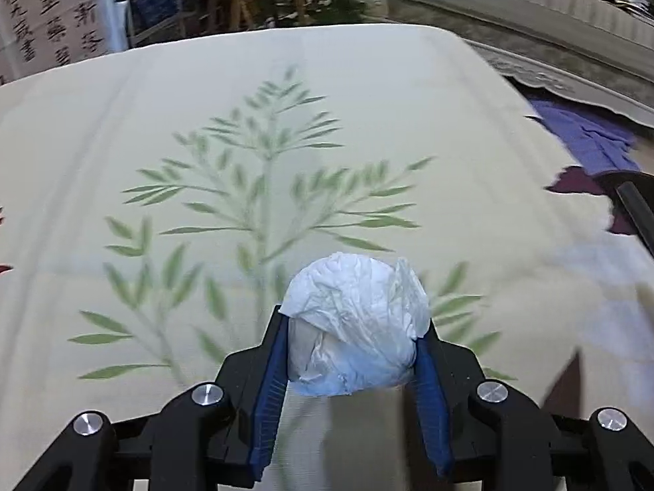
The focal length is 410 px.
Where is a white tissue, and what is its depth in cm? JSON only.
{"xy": [359, 313], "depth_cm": 9.7}
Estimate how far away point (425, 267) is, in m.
0.18
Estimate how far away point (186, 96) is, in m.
0.28
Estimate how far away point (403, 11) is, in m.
1.55
